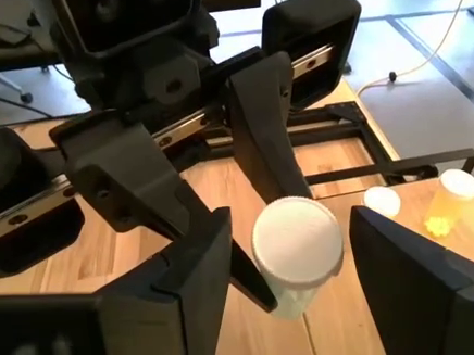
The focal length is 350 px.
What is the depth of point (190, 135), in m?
0.162
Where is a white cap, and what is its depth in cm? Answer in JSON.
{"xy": [296, 233], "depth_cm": 11.3}
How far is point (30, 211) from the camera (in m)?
0.135
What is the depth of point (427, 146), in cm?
184.5
